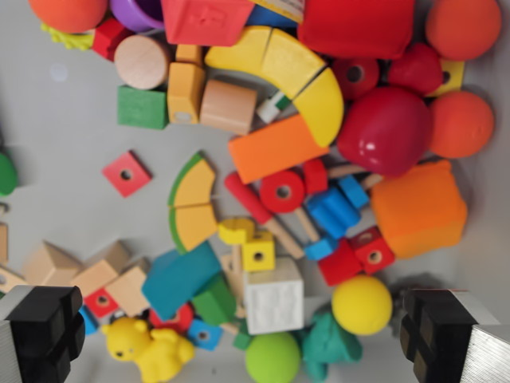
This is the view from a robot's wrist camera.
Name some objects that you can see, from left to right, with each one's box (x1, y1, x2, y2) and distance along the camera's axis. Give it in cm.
- orange rectangular block: [71, 241, 130, 297], 39.9 cm
- red square block: [84, 288, 119, 318], 45.0 cm
- red square block: [92, 18, 134, 61], 33.9 cm
- yellow animal figurine: [101, 318, 194, 383], 44.2 cm
- red square block: [102, 152, 151, 198], 41.2 cm
- orange rectangular block: [105, 259, 150, 317], 43.3 cm
- green rectangular block: [117, 85, 169, 130], 36.3 cm
- red square block: [162, 0, 254, 46], 31.0 cm
- green rectangular block: [192, 273, 237, 326], 42.5 cm
- orange rectangular block: [229, 115, 329, 184], 38.9 cm
- lime green ball: [245, 333, 301, 383], 43.5 cm
- white textured block: [245, 258, 304, 335], 40.4 cm
- yellow curved block: [293, 68, 344, 148], 34.9 cm
- red square block: [318, 239, 363, 286], 42.1 cm
- yellow ball: [332, 275, 392, 335], 41.2 cm
- red square block: [349, 227, 395, 274], 41.6 cm
- orange rectangular block: [371, 160, 467, 259], 38.9 cm
- orange ball: [426, 0, 502, 61], 34.2 cm
- orange ball: [430, 91, 495, 158], 35.9 cm

